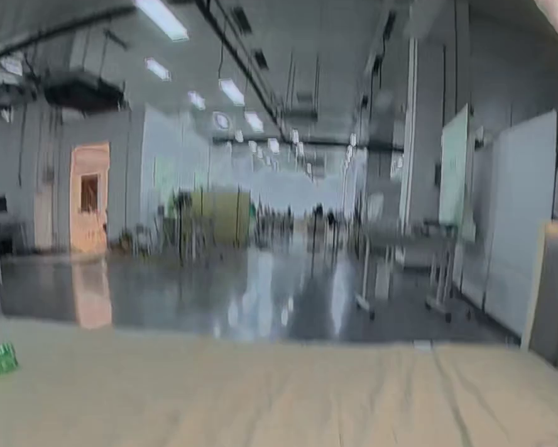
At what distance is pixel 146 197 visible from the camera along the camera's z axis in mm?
6844

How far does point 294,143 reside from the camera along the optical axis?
7285 millimetres

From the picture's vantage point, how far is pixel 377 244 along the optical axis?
119.50 inches

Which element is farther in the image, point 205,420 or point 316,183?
point 316,183

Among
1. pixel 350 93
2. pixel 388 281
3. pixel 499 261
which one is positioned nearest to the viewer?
pixel 499 261

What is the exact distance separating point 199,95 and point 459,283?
6332 mm

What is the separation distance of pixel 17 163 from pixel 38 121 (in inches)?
36.92

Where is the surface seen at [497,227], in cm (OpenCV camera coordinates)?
(205.7, -5.9, 298.8)

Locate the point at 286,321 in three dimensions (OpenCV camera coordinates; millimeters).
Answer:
(53, 778, 2772)

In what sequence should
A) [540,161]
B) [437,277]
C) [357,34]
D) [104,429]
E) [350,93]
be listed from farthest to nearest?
[350,93] → [357,34] → [437,277] → [540,161] → [104,429]

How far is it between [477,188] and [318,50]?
4.91 meters

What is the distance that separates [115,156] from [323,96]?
4484 millimetres

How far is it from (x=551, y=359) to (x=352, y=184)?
6503 millimetres

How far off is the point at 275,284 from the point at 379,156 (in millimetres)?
3985

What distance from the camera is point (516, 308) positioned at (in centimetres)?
240.1

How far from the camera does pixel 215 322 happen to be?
2.72m

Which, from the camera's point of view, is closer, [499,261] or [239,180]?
[499,261]

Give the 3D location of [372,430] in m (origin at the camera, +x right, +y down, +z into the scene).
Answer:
(0.149, 0.326, 0.487)

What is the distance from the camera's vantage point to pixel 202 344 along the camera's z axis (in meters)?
0.87

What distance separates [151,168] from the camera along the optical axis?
699.0cm

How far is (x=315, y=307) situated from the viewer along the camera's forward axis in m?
3.19

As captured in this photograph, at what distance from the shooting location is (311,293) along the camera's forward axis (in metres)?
3.78

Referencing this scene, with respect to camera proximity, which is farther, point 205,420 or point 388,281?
point 388,281
